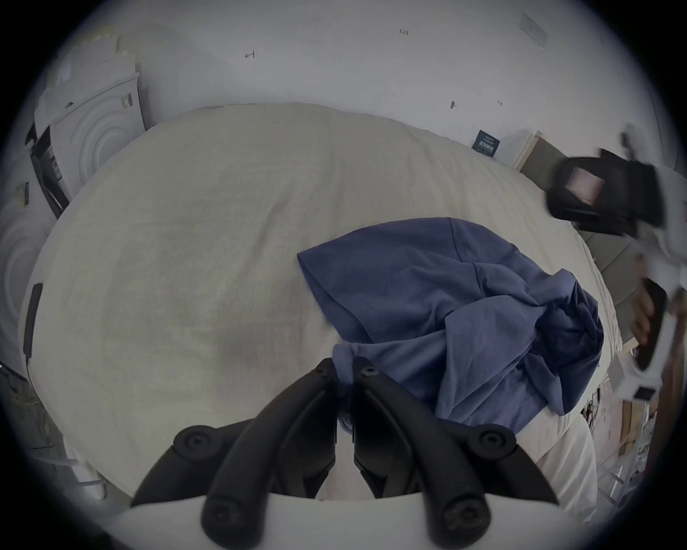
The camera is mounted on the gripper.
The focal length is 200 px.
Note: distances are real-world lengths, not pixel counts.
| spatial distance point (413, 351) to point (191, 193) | 34.2 cm |
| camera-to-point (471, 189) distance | 38.9 cm |
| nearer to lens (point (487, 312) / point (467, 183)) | point (487, 312) |
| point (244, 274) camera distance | 18.1 cm |
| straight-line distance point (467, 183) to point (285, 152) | 41.6 cm |
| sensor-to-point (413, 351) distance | 13.9 cm |
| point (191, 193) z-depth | 23.1 cm |
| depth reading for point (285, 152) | 32.3 cm |
